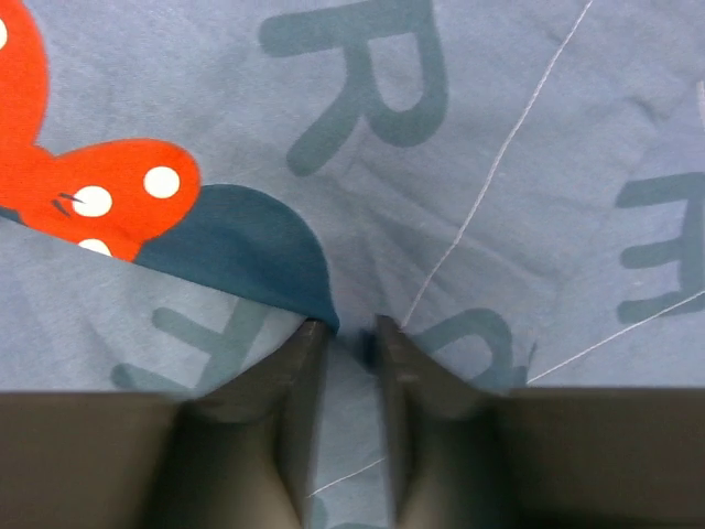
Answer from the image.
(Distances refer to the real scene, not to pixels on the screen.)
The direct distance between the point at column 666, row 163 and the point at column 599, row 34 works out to 56 millimeters.
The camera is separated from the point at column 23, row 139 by 123 millimeters.
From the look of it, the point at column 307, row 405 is 110 millimeters from the camera.
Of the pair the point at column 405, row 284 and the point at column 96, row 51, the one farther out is the point at column 405, row 284.
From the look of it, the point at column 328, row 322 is 153 millimeters from the camera.
